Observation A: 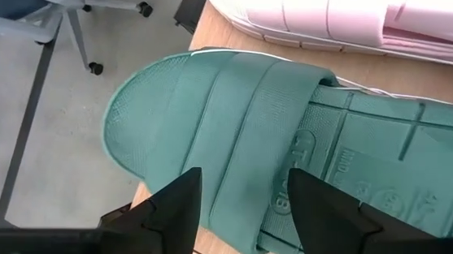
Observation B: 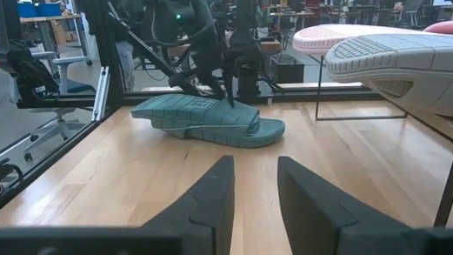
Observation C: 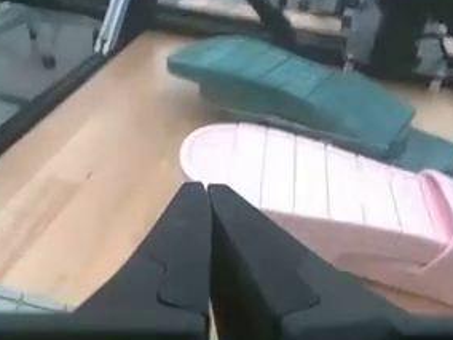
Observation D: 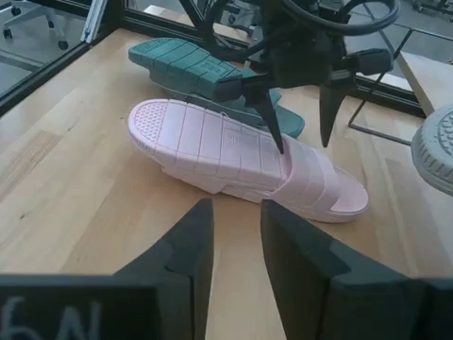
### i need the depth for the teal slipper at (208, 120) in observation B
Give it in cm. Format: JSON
{"answer_cm": 53.0}

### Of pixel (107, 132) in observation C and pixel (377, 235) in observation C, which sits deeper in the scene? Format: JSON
{"answer": "pixel (107, 132) in observation C"}

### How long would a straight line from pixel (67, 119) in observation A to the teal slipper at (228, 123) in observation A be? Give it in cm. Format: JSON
{"answer_cm": 150.3}

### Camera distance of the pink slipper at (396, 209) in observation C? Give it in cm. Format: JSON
{"answer_cm": 39.6}

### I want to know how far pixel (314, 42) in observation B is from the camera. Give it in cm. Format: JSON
{"answer_cm": 33.3}

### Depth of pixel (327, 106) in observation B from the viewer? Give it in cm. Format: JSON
{"answer_cm": 71.8}

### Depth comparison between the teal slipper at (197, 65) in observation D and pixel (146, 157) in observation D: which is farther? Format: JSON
{"answer": "teal slipper at (197, 65) in observation D"}

